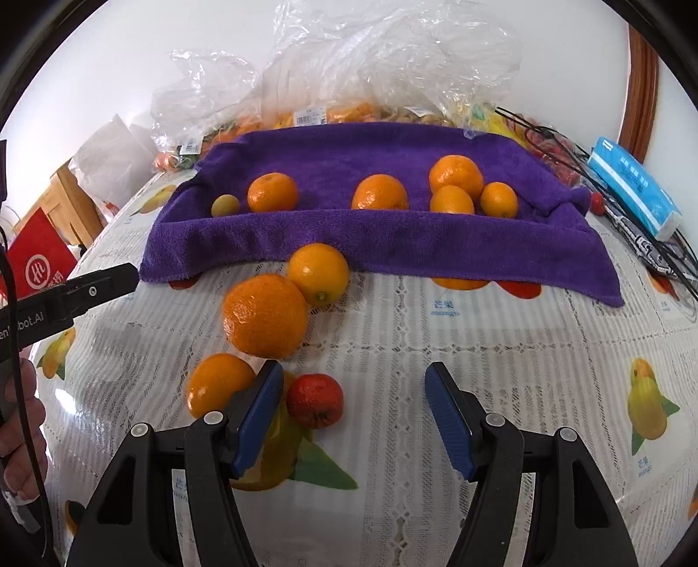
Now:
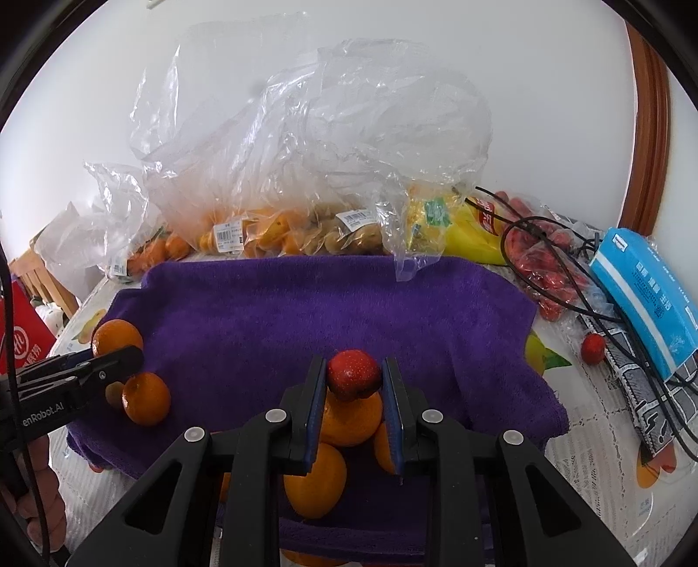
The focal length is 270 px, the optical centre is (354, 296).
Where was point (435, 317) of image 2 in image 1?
[488, 164]
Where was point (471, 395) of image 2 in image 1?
[526, 193]
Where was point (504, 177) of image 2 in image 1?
[521, 106]
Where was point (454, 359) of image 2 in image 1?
[508, 182]
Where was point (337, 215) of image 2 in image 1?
[405, 107]
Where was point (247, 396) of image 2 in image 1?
hidden
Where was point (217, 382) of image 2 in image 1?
[336, 188]
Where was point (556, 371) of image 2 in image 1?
hidden
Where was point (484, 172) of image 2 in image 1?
[509, 96]
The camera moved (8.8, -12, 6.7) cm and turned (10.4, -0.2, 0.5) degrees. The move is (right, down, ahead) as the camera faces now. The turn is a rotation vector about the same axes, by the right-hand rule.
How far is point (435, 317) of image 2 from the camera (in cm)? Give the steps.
Match in image 1: (488, 164)
Lens distortion: too large to triangulate
Depth by eye ≈ 20.7 cm
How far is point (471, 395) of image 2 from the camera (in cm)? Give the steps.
Match in image 1: (526, 193)
Lens distortion: too large to triangulate
Depth by eye ≈ 14.5 cm
